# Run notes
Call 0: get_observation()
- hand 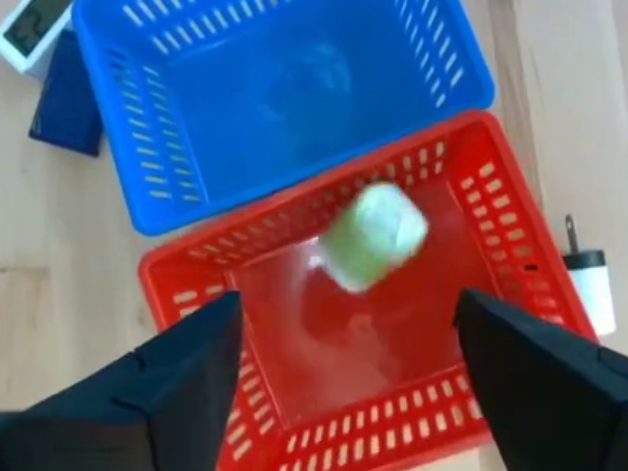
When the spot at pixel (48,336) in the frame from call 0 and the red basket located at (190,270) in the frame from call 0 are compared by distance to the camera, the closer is the red basket located at (190,270) in the frame from call 0.
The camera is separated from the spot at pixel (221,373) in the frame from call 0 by 86 mm.
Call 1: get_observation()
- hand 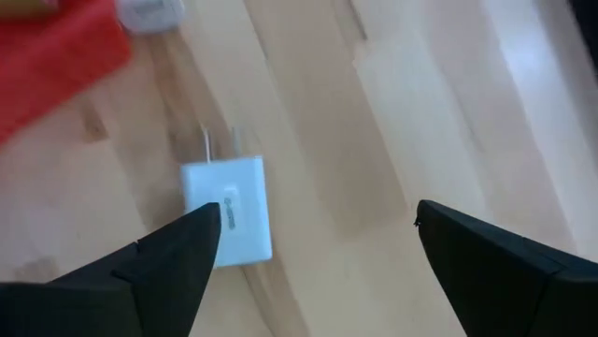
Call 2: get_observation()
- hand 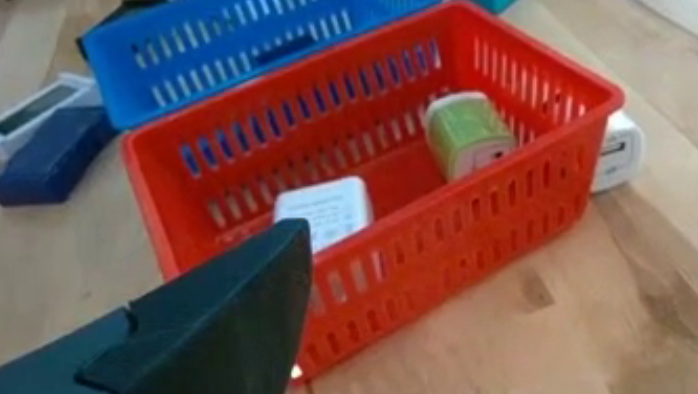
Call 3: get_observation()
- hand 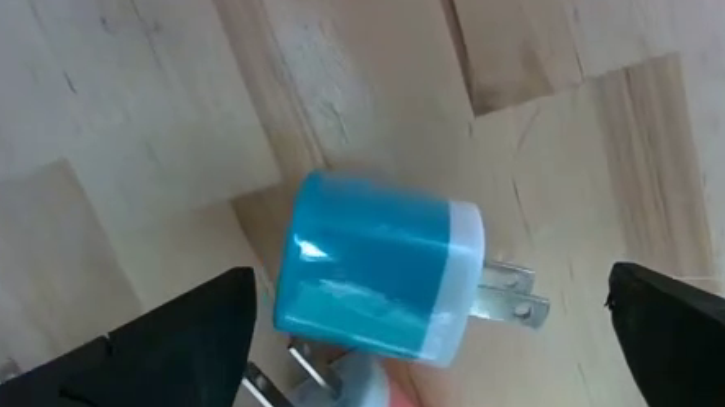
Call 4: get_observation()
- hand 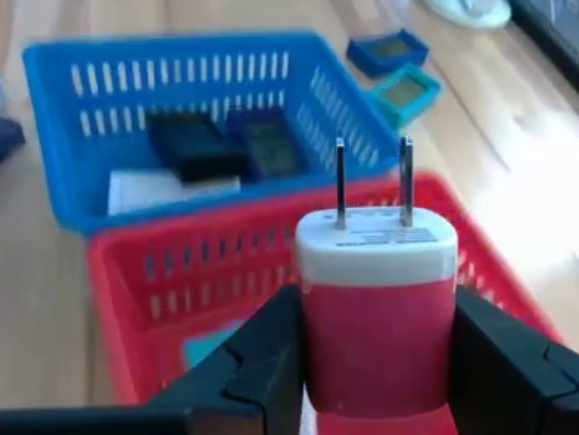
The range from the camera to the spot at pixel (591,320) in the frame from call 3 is 128 mm.
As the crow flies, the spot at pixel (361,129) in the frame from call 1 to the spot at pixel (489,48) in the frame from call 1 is 95 mm.
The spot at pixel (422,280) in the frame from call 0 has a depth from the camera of 233 mm.
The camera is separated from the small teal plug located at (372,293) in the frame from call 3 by 98 mm.
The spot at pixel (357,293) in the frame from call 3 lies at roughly 99 mm from the camera.
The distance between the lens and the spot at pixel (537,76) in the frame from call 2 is 259 mm.
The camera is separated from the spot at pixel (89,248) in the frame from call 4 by 169 mm.
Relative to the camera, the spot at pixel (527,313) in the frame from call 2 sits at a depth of 235 mm.
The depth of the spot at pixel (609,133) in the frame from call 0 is 225 mm.
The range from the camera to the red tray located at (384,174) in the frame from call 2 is 311 mm.
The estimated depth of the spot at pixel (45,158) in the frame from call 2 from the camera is 368 mm.
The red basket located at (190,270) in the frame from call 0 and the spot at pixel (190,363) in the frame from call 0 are 150 mm apart.
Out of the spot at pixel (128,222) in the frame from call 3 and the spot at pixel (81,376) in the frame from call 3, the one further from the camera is the spot at pixel (128,222) in the frame from call 3.
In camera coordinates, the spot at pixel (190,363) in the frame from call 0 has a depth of 72 mm.
